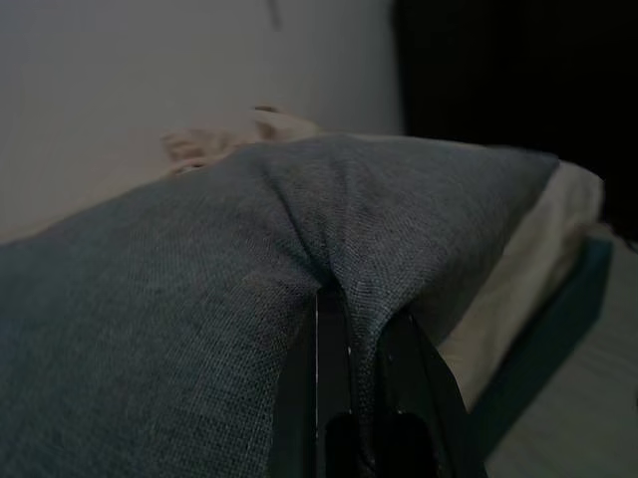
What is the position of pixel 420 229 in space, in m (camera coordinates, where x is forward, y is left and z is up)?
(0.107, -0.027, 0.001)

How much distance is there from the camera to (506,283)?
0.54 meters

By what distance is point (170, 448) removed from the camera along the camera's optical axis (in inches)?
3.02

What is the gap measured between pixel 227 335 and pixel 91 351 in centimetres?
3.5

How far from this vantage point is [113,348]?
0.09 meters

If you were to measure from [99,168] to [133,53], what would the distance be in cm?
28.6

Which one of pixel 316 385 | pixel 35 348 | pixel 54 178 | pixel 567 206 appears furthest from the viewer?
pixel 54 178

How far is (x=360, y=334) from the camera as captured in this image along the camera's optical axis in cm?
8.6

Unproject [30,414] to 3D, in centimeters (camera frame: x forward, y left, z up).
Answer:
(9.2, 6.6, -4.2)

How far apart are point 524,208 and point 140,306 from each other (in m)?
0.15

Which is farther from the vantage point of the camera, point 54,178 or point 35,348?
point 54,178

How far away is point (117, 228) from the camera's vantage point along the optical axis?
135 millimetres

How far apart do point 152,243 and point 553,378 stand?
92.2 cm

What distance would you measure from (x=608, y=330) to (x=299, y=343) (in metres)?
1.04

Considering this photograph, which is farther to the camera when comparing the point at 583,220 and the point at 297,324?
the point at 583,220

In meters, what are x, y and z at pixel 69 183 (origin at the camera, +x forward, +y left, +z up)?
(0.942, 0.586, 0.112)

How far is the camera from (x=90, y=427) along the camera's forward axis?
8.4 centimetres

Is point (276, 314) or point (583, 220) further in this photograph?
point (583, 220)

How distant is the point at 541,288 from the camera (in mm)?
582

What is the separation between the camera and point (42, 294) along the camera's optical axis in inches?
4.71

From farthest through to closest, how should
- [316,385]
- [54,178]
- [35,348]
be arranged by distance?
[54,178]
[35,348]
[316,385]

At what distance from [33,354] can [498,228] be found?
0.14m

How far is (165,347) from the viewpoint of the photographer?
0.09 metres
